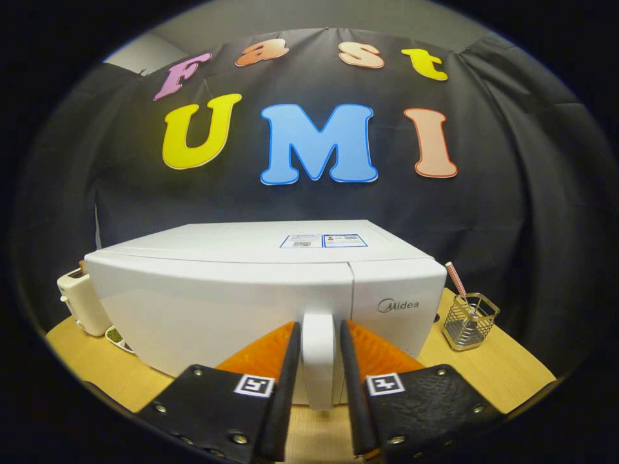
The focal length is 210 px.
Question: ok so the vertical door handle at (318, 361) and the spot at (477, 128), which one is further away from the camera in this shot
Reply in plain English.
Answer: Comparing the spot at (477, 128) and the vertical door handle at (318, 361), the more distant object is the spot at (477, 128).

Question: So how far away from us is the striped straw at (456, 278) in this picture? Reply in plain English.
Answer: The striped straw at (456, 278) sits 12.1 inches from the camera.

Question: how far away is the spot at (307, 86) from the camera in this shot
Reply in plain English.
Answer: From the lens, the spot at (307, 86) is about 20.6 inches away.

